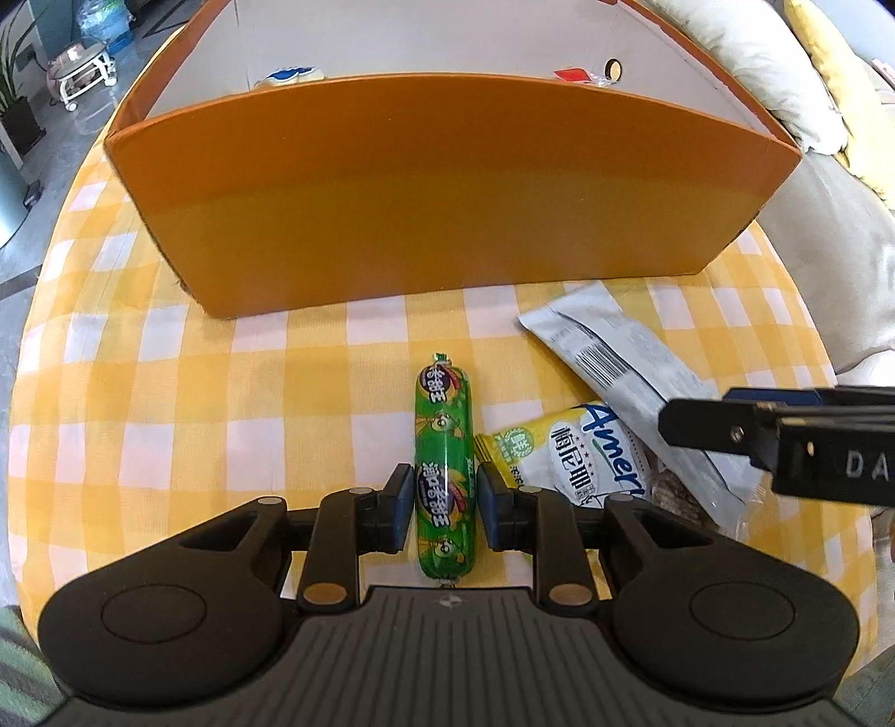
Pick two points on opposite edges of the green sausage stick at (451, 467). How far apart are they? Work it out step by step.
Real size: about 2.0 cm
Opposite edges: (415, 468), (473, 467)
Apparent size = sqrt((473 - 415)^2 + (468 - 467)^2) = 58 px
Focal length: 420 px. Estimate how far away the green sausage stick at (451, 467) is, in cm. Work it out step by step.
Depth = focal length * real size / apparent size = 420 * 2.0 / 58 = 14.5 cm
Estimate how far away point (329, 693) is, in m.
0.040
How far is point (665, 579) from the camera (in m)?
0.059
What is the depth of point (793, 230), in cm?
36.0
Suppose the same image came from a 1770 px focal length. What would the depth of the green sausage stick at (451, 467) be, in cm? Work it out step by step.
Depth = focal length * real size / apparent size = 1770 * 2.0 / 58 = 61.0 cm
